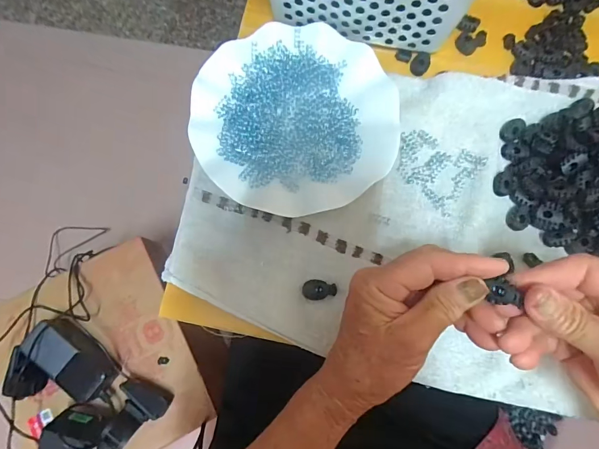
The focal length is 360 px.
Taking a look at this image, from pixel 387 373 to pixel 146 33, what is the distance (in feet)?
3.415

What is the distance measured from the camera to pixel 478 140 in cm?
33.7

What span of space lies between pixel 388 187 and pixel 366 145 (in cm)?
4.3

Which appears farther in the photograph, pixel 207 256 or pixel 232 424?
pixel 232 424

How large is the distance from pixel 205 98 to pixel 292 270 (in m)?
0.175

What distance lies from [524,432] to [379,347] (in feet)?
2.298

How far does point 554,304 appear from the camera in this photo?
0.212 meters

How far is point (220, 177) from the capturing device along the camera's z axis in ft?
1.018

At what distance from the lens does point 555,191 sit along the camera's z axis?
30.8cm

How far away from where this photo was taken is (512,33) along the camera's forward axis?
367 millimetres

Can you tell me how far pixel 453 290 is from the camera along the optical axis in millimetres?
231

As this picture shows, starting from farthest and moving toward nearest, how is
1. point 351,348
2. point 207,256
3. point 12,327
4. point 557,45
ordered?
1. point 12,327
2. point 557,45
3. point 207,256
4. point 351,348

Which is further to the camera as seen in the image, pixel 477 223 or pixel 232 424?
pixel 232 424

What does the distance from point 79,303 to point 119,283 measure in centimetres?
6.0

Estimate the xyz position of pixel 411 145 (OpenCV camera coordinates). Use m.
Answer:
(0.104, -0.073, 0.336)

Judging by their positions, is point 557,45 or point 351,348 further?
point 557,45

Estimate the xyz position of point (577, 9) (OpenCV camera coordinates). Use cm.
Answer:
(28.6, -22.1, 37.3)

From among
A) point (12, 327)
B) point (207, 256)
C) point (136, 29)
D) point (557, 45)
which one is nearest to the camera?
point (207, 256)

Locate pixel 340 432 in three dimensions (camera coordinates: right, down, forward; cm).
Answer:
(2.8, 14.1, 24.5)

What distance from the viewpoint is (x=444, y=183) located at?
332 mm

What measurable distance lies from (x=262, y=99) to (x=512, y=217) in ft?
0.817

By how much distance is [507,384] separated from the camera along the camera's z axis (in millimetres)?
293

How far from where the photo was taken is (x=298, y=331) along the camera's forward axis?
303 mm
